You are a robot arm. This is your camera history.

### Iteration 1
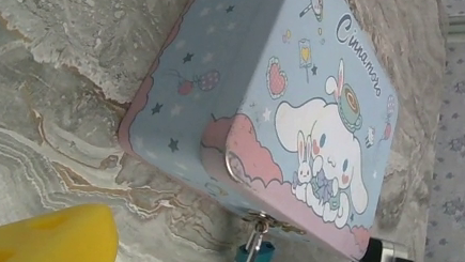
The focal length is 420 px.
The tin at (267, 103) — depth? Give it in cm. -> Around 19.1 cm.
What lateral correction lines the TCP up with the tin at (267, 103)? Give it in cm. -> 1.4 cm left.

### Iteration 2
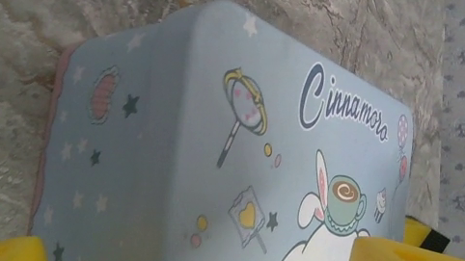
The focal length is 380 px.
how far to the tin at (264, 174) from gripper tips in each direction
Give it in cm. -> 1.9 cm right, then 1.1 cm up, then 2.0 cm forward.
